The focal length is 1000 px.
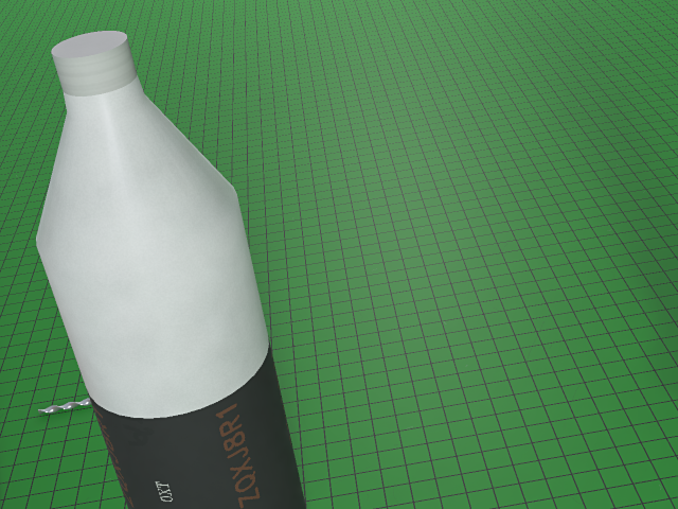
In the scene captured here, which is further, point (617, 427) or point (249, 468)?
point (617, 427)

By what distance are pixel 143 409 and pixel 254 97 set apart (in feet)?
2.533

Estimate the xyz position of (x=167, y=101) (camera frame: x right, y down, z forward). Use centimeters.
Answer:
(-20.4, -18.3, 119.6)

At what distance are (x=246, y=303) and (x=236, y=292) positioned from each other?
11 mm

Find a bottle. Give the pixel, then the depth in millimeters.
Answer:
(160, 298), 411 millimeters

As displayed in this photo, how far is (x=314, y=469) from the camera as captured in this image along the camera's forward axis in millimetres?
623

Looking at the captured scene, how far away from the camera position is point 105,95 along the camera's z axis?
0.395 metres

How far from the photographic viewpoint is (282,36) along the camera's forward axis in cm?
134.2

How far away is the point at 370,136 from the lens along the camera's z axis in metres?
1.032

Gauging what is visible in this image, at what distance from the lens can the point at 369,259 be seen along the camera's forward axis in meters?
0.826

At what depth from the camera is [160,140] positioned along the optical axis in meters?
0.408

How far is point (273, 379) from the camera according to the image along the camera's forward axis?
0.480m

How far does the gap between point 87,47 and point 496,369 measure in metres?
0.387

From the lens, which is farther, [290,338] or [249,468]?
[290,338]

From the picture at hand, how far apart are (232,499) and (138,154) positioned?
17.4 centimetres

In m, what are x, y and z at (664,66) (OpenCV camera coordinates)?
(0.358, -0.207, 1.082)

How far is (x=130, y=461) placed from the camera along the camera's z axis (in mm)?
464

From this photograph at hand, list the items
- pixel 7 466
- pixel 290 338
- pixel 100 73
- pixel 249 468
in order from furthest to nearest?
pixel 290 338, pixel 7 466, pixel 249 468, pixel 100 73
